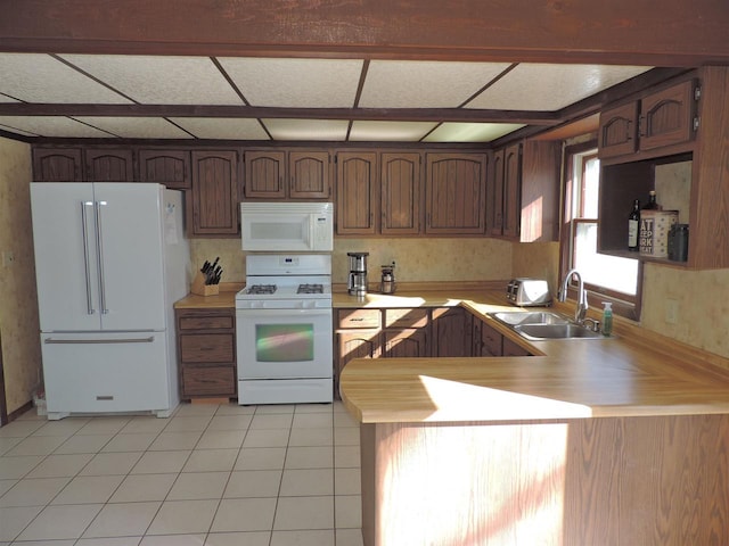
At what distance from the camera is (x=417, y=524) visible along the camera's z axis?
6.19ft

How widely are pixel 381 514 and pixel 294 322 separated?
2.28 metres

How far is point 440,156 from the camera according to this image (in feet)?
14.2

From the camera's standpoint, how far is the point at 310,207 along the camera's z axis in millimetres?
4184

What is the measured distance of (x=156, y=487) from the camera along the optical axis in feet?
9.50

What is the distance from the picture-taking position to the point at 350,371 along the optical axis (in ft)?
7.17

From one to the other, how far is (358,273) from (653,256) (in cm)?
254

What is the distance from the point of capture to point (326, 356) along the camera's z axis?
4078 mm

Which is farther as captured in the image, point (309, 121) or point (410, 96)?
point (309, 121)

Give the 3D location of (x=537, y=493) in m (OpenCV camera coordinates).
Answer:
(0.64, 0.82, 1.92)

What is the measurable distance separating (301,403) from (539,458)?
98.7 inches

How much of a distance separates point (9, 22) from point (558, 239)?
336 cm

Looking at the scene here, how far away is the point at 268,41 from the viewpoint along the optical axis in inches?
60.7

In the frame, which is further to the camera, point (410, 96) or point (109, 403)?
point (109, 403)

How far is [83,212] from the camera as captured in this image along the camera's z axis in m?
3.67

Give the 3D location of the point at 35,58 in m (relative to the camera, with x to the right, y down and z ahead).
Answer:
(-1.30, -0.85, 2.04)

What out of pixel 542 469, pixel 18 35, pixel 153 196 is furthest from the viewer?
pixel 153 196

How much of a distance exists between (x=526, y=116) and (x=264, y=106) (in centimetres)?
153

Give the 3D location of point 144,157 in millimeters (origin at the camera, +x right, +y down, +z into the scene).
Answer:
(-1785, -936, 4176)

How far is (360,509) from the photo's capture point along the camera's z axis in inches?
104

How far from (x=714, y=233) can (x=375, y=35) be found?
4.72ft

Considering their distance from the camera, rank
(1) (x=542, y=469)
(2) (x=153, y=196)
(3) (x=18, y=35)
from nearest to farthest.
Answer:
(3) (x=18, y=35) → (1) (x=542, y=469) → (2) (x=153, y=196)
